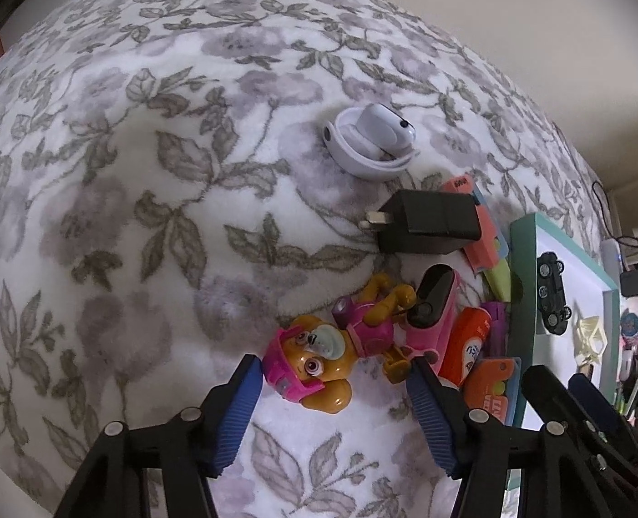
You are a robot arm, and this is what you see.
Determine whether the surface at 436,346 or the surface at 325,259 is closer to the camera.
Answer: Looking at the surface at 436,346 and the surface at 325,259, the camera sits closer to the surface at 436,346.
I want to know how far the surface at 277,460 is from the camera.
Answer: The surface at 277,460 appears at a camera distance of 118mm.
Work out how far the surface at 279,428 is from the camera's viewpoint.
Answer: Relative to the camera, the surface at 279,428 sits at a depth of 124mm.
Give me the range from the camera to the surface at 533,134.
Answer: The surface at 533,134 has a depth from the camera of 278mm.
What is the true 3D distance from the surface at 279,428 to the surface at 269,490?
Answer: Between the surface at 279,428 and the surface at 269,490, the distance is 40mm.
What is the direct line distance between the surface at 533,134 and the surface at 277,460?
Answer: The vector from the surface at 533,134 to the surface at 277,460 has a length of 459mm.
how far is the surface at 458,237 from the surface at 436,346 in real life
Answer: Measured point to point, the surface at 436,346 and the surface at 458,237 are 62mm apart.
